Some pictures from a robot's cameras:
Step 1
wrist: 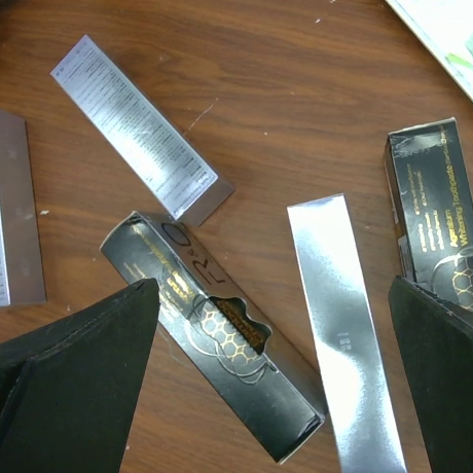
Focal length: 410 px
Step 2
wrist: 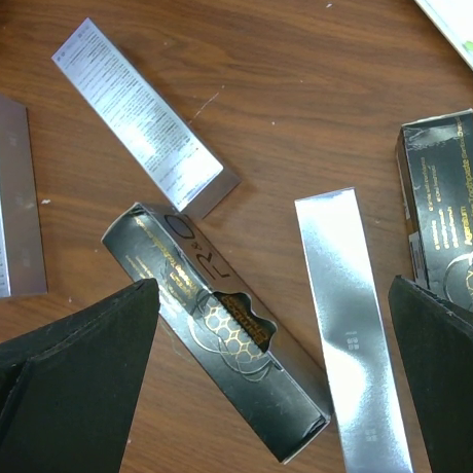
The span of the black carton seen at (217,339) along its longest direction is 0.19m.
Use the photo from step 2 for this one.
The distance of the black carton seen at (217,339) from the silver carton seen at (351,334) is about 0.08m.
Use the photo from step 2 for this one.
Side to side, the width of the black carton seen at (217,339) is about 0.06m.
